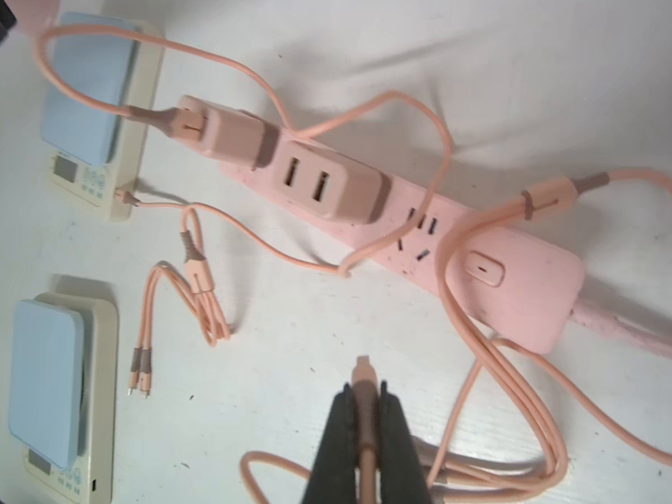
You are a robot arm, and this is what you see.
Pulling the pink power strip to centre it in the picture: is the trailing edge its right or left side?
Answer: Right
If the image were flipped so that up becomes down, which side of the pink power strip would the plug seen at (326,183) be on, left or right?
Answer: Left
